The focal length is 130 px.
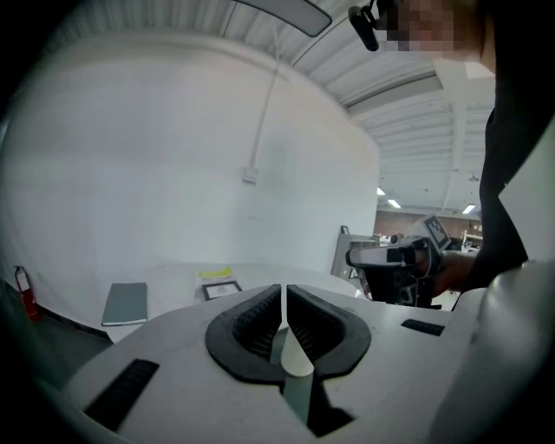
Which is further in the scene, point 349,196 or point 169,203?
point 349,196

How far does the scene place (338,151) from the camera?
1189 mm

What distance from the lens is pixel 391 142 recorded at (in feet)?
5.159

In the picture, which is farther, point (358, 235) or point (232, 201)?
point (358, 235)

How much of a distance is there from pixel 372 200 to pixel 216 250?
2.029 m

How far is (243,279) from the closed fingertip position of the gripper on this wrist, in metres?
0.610

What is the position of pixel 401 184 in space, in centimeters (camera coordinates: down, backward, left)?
(-99.6, -272.7, -324.4)

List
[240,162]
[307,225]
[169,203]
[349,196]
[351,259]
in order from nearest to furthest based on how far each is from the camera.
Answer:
[351,259] < [169,203] < [240,162] < [307,225] < [349,196]

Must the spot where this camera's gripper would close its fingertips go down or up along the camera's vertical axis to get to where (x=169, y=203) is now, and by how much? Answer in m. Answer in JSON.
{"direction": "up", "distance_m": 0.150}

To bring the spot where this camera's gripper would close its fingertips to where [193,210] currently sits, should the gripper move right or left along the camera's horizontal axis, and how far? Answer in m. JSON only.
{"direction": "left", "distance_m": 0.495}

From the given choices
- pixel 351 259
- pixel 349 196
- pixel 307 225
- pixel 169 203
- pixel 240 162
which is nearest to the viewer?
pixel 351 259

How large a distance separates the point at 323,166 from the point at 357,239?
3.037ft

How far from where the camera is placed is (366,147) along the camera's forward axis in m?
1.489

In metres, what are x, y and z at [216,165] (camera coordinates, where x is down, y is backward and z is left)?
(-0.327, -0.688, 0.375)

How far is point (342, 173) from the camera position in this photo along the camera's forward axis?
4.092ft

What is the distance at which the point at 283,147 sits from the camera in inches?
34.76

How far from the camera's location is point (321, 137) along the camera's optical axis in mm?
1052

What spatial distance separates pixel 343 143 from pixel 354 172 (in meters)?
0.352

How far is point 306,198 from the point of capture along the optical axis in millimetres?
1043

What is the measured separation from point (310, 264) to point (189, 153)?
4.092 ft

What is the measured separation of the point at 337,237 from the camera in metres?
1.326

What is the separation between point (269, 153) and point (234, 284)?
82.3 cm

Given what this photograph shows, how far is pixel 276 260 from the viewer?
96.9 cm

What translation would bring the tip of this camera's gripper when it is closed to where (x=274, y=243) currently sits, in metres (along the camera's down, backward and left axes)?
(0.108, -0.834, 0.052)

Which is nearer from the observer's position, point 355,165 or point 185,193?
point 185,193

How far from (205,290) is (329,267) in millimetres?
1236

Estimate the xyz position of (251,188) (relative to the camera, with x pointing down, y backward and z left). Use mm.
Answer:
(-209, -814, 183)
